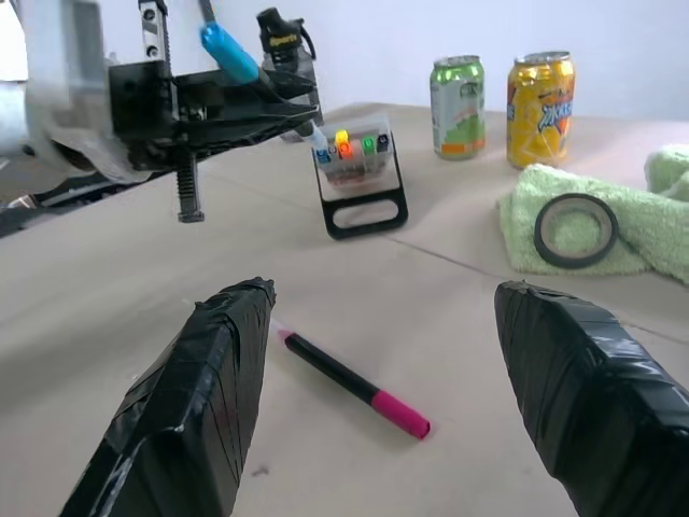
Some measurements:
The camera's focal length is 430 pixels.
What depth would a depth sensor at the camera report for point (446, 187)? (in centimetres) Spell it out.
=> forty-six centimetres
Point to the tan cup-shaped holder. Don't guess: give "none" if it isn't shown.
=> none
Could you check which is nearer to the camera, point (544, 143) or point (594, 200)?
=> point (594, 200)
If you stretched a string from point (633, 360) straight to the pen holder seen at (361, 178), how long would it be? (in centimetres) Spell it out. Don't guess: give "none" if it isn't shown.
=> thirty-six centimetres
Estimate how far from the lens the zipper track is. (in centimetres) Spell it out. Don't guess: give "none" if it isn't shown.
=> none
